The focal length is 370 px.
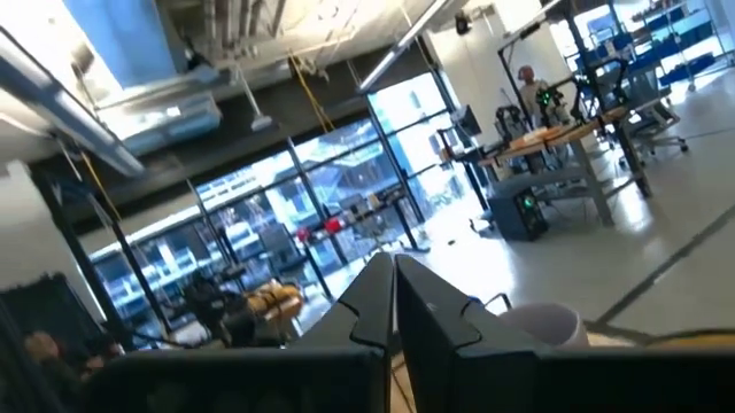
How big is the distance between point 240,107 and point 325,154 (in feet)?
4.087

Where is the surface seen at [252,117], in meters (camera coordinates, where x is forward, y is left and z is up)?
(4.840, 1.460, 1.166)

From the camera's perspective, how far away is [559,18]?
14.797ft

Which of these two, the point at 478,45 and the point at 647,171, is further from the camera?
the point at 478,45

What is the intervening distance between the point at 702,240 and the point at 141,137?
16.882 ft

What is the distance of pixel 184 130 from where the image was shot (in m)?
4.420

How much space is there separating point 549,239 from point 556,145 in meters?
0.934

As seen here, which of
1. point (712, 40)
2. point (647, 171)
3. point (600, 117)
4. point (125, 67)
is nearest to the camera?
point (125, 67)

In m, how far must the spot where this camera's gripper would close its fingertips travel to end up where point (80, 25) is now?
2.991

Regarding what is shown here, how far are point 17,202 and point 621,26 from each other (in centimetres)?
685.2

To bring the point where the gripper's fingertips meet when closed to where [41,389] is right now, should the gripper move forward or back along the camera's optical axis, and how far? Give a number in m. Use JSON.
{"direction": "forward", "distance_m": 0.570}

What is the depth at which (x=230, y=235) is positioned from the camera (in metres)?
4.748

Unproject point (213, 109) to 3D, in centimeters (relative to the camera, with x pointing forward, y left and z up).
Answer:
(436.6, 177.8, 114.9)

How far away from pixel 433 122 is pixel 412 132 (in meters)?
0.338

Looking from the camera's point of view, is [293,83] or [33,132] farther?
[293,83]

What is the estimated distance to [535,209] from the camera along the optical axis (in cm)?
393.4

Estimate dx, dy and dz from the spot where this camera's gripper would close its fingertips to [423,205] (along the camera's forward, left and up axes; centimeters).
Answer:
(516.0, -81.4, 3.9)

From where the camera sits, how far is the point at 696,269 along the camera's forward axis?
7.426ft

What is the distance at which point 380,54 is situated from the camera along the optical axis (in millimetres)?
5221

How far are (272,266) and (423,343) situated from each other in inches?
195.77

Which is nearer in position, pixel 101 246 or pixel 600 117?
pixel 600 117

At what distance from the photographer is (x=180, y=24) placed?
124.10 inches

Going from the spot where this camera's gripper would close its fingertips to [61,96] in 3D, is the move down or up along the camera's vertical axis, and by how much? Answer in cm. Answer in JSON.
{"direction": "up", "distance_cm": 64.6}

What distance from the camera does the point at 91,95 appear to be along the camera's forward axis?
10.844 ft

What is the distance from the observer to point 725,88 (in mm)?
4773

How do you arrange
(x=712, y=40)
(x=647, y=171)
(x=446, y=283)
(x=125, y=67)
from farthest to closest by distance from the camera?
(x=712, y=40)
(x=647, y=171)
(x=125, y=67)
(x=446, y=283)

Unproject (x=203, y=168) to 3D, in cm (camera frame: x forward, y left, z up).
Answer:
(467.8, 201.9, 49.4)
